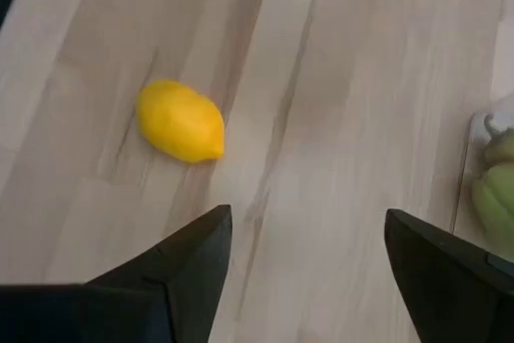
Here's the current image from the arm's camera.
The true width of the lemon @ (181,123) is 0.064 m.
